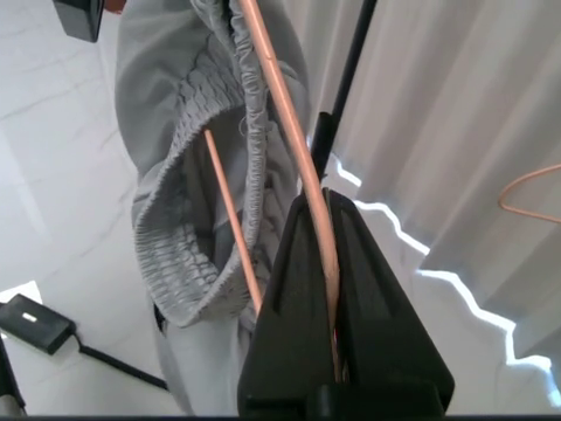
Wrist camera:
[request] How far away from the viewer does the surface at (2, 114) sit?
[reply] 5.8ft
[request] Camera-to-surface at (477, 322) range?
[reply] 4.4ft
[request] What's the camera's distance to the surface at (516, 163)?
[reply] 3.6ft
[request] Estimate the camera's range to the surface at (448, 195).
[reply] 4.4ft
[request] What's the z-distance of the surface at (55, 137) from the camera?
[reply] 5.6ft
